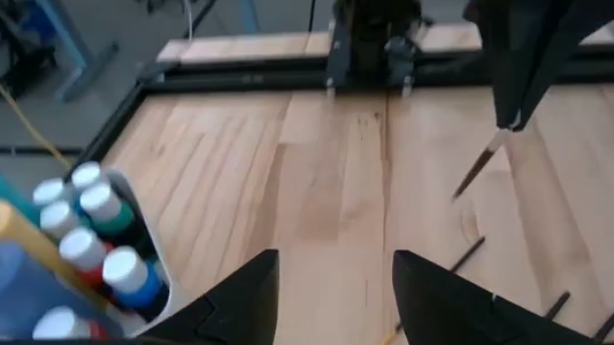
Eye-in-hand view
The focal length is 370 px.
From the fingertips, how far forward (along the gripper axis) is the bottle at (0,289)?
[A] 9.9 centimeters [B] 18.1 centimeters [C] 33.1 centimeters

A

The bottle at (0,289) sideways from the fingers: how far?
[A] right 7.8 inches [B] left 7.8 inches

B

